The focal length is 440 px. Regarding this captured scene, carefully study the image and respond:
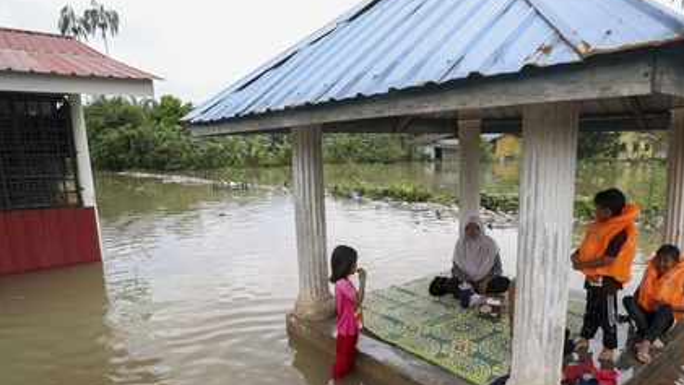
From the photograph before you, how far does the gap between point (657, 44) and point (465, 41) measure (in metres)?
1.17

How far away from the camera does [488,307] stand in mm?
5112

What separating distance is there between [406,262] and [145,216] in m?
9.77

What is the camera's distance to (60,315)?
6.75 meters

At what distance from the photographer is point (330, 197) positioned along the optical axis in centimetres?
1831

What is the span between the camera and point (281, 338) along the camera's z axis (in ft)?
18.4

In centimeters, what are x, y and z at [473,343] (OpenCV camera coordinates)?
(142, 162, 452)

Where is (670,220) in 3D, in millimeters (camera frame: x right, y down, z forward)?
(3617, 303, 4388)

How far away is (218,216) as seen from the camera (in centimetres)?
1445

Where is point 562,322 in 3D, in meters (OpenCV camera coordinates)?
(1.59, 0.93, 2.95)

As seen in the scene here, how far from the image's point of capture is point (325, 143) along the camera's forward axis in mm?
38848

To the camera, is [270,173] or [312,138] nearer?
[312,138]

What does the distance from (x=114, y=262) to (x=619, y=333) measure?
9.09m

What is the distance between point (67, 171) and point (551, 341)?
8.86 m

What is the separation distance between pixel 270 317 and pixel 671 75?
18.3ft

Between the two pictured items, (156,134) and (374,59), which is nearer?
(374,59)

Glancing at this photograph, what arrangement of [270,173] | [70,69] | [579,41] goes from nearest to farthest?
[579,41]
[70,69]
[270,173]

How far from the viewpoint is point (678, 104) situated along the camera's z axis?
161 inches

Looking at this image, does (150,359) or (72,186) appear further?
(72,186)

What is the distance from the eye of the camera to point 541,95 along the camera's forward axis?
219 centimetres

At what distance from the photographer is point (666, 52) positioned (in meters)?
1.86

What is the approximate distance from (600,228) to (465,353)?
1.81 metres

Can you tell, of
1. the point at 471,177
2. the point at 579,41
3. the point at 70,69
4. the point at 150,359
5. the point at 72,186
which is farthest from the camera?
the point at 72,186
